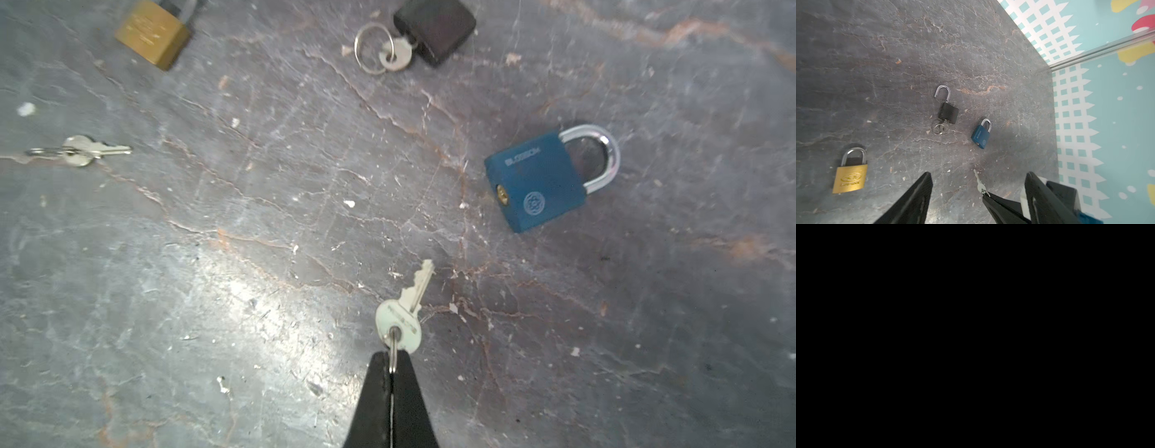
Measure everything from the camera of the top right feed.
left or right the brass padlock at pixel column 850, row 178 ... left
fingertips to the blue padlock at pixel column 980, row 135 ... 17.5 cm
